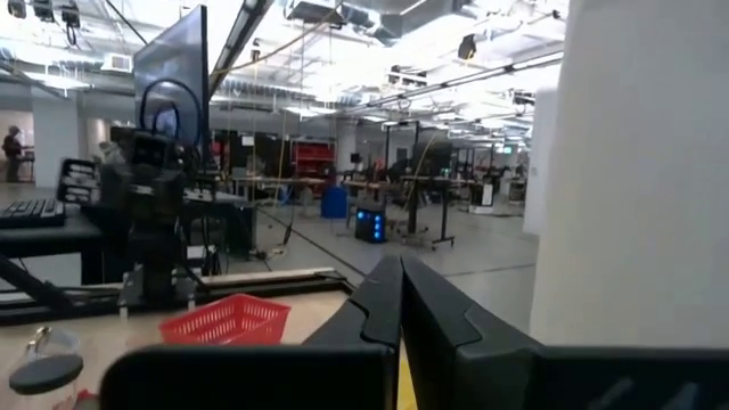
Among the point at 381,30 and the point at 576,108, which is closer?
the point at 576,108

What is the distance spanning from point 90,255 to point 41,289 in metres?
0.515

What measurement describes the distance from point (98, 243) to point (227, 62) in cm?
323.2

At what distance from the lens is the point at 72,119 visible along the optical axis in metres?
4.356

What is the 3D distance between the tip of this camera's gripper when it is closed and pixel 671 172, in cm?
12.8

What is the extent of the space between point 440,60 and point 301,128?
2.070 m

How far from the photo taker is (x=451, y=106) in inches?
201.42

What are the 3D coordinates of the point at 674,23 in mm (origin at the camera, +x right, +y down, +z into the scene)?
(128, -76, 151)

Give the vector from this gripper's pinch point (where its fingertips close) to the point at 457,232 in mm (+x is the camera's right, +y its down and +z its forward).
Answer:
(1393, 365, 5505)

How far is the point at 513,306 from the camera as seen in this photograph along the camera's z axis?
10.690ft

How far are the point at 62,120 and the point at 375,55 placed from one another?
3.867m

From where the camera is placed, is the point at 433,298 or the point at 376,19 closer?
the point at 433,298

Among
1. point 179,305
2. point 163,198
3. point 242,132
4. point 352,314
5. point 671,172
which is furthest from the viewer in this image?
point 242,132

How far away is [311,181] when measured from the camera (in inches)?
212.98

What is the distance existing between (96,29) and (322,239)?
3.654 metres

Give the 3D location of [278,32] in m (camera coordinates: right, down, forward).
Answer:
(-1.019, -2.073, 4.365)

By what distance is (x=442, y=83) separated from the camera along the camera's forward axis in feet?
16.003

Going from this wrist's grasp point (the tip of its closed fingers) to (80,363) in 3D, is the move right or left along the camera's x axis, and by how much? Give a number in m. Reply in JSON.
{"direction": "left", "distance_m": 0.258}

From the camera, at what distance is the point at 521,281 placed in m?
3.923

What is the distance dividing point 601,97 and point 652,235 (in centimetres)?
6.8

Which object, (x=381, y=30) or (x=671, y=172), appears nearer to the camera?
(x=671, y=172)

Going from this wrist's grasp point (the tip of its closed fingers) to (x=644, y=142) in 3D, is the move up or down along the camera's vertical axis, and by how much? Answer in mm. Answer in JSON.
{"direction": "up", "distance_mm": 47}

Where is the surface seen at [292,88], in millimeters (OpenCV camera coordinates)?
(-973, -1603, 4971)

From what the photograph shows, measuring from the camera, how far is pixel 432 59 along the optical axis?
4824 mm

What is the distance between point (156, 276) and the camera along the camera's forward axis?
66.4 centimetres

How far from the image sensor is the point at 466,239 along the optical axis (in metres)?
5.384

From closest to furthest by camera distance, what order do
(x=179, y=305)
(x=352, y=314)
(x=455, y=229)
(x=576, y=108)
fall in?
1. (x=352, y=314)
2. (x=576, y=108)
3. (x=179, y=305)
4. (x=455, y=229)
